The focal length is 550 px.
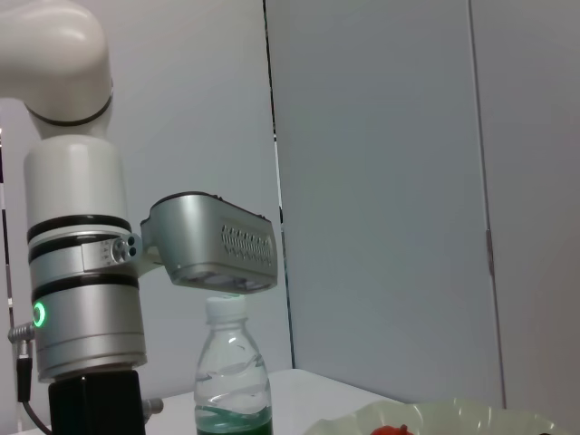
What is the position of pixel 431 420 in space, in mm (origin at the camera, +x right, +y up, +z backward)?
(124, -184, -505)

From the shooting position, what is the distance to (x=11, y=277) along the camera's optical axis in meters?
0.724

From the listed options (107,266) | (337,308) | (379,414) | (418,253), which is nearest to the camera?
(107,266)

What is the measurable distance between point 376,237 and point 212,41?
0.418 metres

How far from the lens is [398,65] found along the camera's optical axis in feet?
2.207

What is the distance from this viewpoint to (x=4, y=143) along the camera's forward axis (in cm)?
72.7

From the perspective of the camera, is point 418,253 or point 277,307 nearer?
point 418,253

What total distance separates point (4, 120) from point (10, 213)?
12.2 centimetres

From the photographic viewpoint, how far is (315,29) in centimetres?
81.1

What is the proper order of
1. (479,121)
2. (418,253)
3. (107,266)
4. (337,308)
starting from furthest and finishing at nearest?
1. (337,308)
2. (418,253)
3. (479,121)
4. (107,266)

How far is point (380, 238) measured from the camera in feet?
2.358

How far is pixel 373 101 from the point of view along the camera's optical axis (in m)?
0.712

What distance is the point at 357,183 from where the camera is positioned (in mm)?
750

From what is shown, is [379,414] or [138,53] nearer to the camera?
[379,414]

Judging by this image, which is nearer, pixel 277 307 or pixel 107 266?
pixel 107 266

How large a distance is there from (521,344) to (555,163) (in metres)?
0.184

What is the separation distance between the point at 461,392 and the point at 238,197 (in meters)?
0.445

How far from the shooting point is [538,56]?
521 mm

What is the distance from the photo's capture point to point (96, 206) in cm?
29.8

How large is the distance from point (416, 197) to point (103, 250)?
446 mm

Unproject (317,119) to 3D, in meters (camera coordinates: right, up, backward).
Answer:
(0.032, 0.148, -0.818)

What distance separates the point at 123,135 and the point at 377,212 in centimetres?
38.3

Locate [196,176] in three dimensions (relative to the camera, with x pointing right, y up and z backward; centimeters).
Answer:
(-15.5, 6.6, -85.0)
